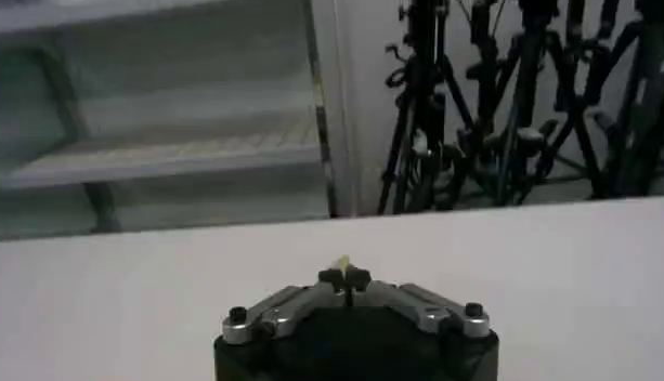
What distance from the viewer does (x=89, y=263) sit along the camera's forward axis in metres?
0.38

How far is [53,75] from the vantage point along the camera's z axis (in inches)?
46.48

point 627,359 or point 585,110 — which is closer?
point 627,359

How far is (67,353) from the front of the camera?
0.27 m

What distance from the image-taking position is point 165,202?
1319 mm

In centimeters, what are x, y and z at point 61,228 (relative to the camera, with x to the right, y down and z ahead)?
(-102.5, 14.6, 135.3)

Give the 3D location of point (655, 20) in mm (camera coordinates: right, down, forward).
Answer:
(741, -389, 818)

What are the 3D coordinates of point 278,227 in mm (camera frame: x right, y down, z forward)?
(-58, 41, 395)

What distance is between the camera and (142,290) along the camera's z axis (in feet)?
1.07

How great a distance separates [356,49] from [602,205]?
3.379 feet

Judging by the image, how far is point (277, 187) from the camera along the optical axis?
125.2 cm

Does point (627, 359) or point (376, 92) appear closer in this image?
point (627, 359)

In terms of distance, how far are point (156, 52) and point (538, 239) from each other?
1.21 meters

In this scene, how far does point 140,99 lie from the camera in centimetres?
120.7

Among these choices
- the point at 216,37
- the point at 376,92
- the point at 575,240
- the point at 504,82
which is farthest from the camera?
the point at 376,92

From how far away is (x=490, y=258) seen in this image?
0.31 metres

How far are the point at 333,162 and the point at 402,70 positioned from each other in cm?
48.1

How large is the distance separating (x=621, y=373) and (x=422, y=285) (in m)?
0.13

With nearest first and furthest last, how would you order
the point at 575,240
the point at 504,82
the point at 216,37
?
1. the point at 575,240
2. the point at 504,82
3. the point at 216,37

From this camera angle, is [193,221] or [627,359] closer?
[627,359]

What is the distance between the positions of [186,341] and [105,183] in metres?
1.28

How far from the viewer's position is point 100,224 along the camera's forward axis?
4.464 ft

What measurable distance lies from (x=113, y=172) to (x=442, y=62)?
825mm
